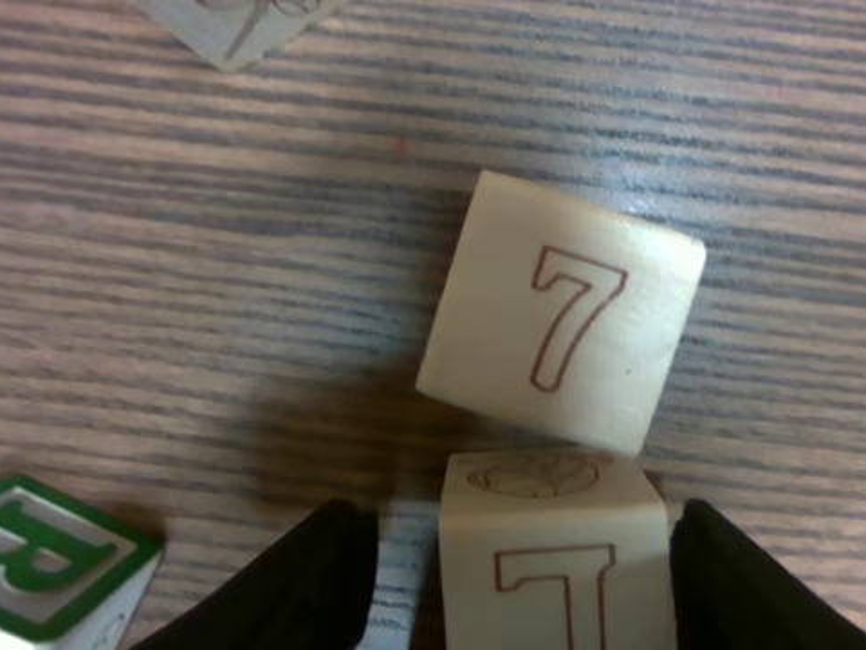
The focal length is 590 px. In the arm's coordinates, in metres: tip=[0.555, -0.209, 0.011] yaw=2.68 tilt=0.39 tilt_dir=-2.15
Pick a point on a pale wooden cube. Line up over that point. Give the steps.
Pale wooden cube: at (556, 529)
Where the gripper would land: (497, 533)
Error right in the picture ≈ 0.008 m
Error up in the picture ≈ 0.007 m
Picture right, in the arm's axes = (cos(yaw), sin(yaw)) = (cos(2.68), sin(2.68)) = (-0.895, 0.445)
Picture up, in the arm's axes = (-sin(yaw), cos(yaw)) = (-0.445, -0.895)
Move = error right × picture right + error up × picture up = 0.008 × (-0.895, 0.445) + 0.007 × (-0.445, -0.895) = (-0.010, -0.003) m
New position = tip + move = (0.555, -0.209) + (-0.010, -0.003) = (0.545, -0.212) m
Distance to move = √((-0.010)² + (-0.003)²) = 0.010 m
Lined up to begin with (within 0.02 m)? 0.010 < 0.02, so yes
